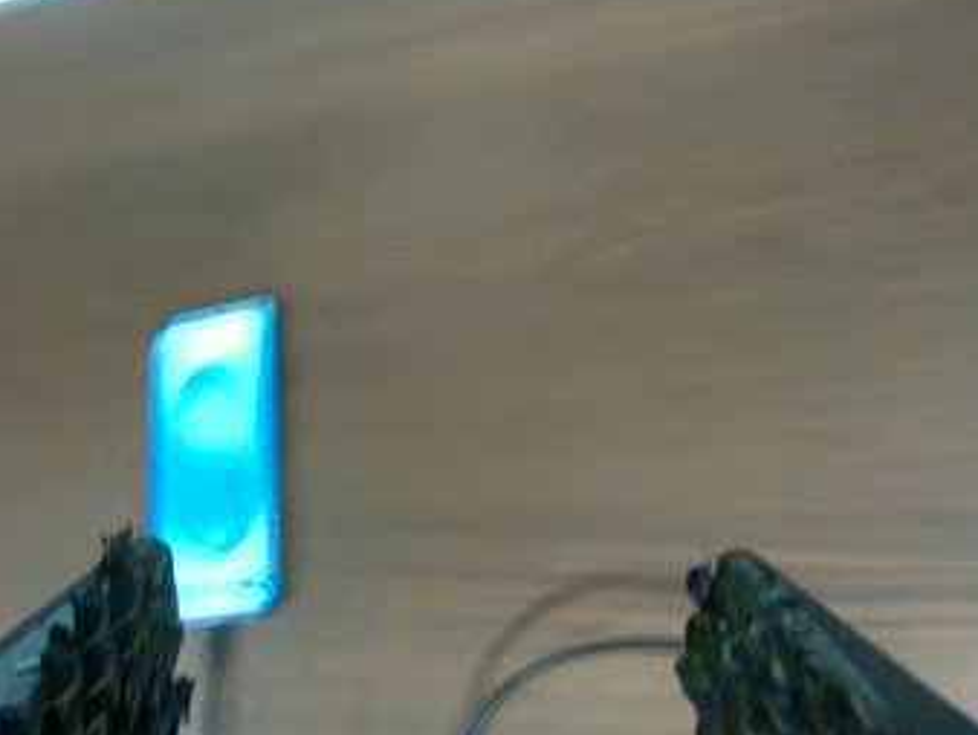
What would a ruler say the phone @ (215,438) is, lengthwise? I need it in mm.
163 mm
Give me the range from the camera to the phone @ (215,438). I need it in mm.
496 mm
